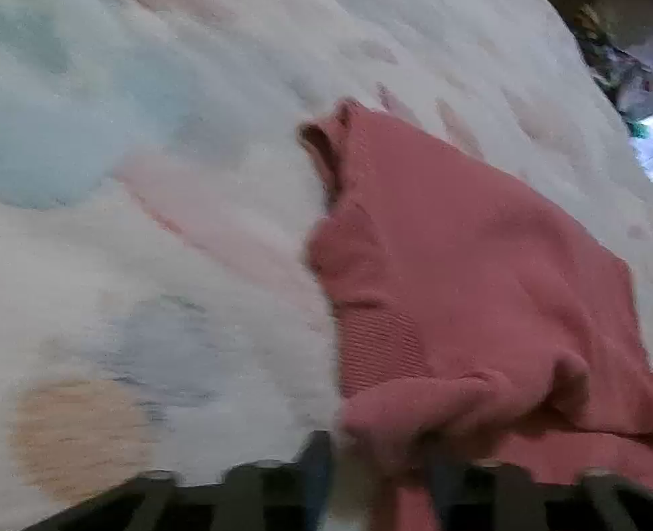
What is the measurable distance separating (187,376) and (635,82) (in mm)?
2387

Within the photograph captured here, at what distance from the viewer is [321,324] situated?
0.621 feet

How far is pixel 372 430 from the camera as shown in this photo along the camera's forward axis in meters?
0.14

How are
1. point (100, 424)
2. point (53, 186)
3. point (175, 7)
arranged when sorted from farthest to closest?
point (175, 7), point (53, 186), point (100, 424)

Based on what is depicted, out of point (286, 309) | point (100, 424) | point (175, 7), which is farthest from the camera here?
point (175, 7)

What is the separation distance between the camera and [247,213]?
0.675ft

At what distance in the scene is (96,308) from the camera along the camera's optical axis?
14.3cm

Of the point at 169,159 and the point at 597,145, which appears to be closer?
the point at 169,159

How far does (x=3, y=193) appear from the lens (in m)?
0.14

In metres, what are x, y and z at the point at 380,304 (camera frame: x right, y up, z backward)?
(0.020, -0.014, -0.184)

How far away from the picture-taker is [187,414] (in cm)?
14.4

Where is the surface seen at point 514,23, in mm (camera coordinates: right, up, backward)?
(322, 447, -784)

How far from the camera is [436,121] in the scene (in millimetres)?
353

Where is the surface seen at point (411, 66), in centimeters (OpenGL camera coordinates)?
(6.8, 16.9, -39.6)

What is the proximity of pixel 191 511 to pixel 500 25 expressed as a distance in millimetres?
815

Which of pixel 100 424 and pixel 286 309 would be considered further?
pixel 286 309

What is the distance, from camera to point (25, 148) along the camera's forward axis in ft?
0.51

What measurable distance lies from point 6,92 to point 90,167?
5.1cm

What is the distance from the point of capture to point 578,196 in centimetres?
56.3

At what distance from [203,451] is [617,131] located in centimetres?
104.8

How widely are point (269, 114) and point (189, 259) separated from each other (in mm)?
104

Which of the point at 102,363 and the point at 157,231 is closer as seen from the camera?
the point at 102,363

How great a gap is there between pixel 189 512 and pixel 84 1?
0.754 ft
